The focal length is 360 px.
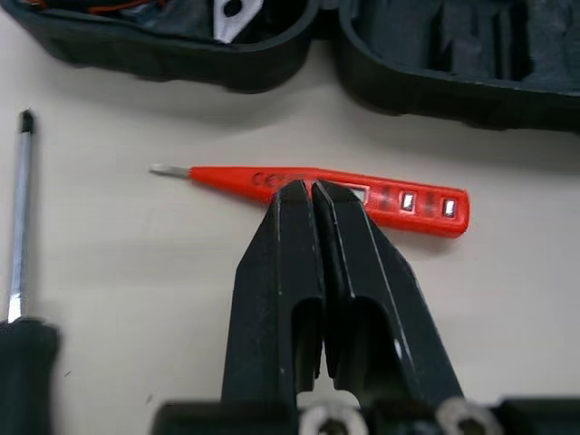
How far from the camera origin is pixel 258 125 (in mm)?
163

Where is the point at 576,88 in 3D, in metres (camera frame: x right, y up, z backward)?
(0.119, 0.053, -0.146)

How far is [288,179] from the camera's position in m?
0.140

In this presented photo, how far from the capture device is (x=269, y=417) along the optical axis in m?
0.049

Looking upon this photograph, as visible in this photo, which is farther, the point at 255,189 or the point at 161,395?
the point at 255,189

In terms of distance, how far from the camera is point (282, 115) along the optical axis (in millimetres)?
164

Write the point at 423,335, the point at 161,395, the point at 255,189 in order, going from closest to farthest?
1. the point at 423,335
2. the point at 161,395
3. the point at 255,189

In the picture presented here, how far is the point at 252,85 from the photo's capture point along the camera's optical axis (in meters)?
0.169

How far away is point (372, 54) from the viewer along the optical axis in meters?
0.149

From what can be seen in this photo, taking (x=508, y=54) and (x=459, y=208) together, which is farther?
(x=508, y=54)

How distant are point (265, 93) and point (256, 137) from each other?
2.5 centimetres

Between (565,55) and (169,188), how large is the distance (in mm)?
186

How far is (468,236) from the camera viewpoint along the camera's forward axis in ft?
0.452

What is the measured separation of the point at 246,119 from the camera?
165 mm

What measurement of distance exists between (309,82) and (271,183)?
2.49 inches

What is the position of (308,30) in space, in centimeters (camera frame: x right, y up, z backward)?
(0.8, 8.4, -15.9)

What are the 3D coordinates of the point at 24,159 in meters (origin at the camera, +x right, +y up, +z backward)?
(-0.124, 0.027, -0.164)

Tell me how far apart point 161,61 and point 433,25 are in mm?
132

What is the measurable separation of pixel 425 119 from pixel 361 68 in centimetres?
3.8

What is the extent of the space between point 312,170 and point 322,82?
57 millimetres

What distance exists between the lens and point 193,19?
0.174m

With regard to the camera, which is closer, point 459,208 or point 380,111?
point 459,208

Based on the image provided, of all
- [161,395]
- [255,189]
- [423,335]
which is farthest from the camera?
[255,189]
